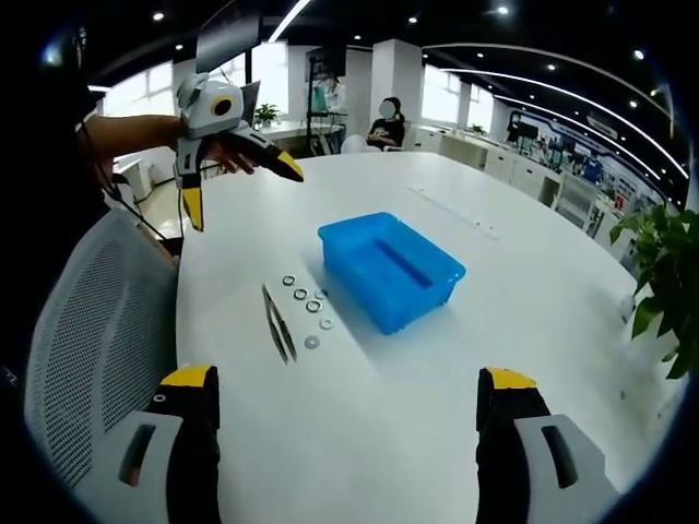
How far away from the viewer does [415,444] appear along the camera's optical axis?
0.15 metres

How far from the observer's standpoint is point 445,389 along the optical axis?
191 millimetres

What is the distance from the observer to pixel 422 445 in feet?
0.49

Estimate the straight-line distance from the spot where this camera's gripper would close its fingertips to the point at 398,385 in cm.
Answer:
9.6

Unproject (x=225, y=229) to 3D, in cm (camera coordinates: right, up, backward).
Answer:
(-25.0, 7.5, -40.5)

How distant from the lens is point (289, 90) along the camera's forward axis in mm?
3065

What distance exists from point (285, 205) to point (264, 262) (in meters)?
0.20

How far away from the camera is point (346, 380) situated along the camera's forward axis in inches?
7.91

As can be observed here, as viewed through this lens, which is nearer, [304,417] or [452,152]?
[304,417]

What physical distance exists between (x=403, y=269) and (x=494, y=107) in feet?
21.50

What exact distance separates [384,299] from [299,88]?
4394 mm

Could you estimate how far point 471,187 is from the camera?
679 millimetres

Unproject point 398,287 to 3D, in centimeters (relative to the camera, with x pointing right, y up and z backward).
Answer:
(6.0, -2.6, -29.9)

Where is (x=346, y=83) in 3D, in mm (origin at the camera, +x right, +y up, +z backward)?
(-106, 3616, -3484)

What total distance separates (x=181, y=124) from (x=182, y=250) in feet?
0.79

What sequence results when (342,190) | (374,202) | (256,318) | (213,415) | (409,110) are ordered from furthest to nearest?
(409,110)
(342,190)
(374,202)
(256,318)
(213,415)

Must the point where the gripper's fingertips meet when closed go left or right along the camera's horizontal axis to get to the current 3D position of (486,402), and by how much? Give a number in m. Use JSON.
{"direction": "right", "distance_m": 0.055}

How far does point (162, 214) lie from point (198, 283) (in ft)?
9.70

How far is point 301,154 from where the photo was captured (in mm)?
2119

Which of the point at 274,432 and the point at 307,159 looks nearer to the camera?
the point at 274,432

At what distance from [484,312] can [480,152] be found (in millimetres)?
3152

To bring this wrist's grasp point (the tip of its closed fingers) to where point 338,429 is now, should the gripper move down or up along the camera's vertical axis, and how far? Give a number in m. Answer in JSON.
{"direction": "down", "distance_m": 0.076}

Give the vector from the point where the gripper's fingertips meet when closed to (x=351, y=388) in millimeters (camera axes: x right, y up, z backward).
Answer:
(-5, -50, -69)

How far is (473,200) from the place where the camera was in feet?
1.91

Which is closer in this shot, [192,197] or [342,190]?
[192,197]

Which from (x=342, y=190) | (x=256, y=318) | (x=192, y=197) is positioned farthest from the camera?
(x=342, y=190)

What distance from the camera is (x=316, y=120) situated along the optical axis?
207.4cm
